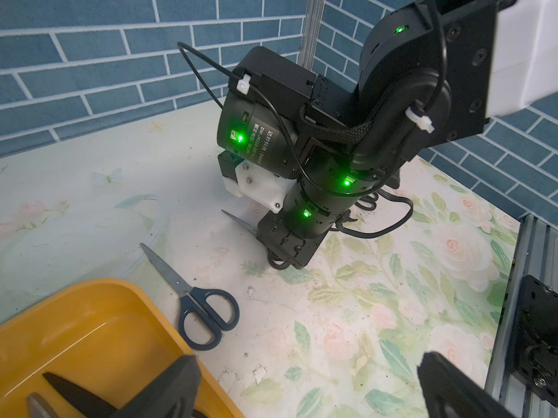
Q: How far does the hand need to go straight ahead to be even with the blue-handled scissors? Round it. Don't use digits.
A: Fifteen centimetres
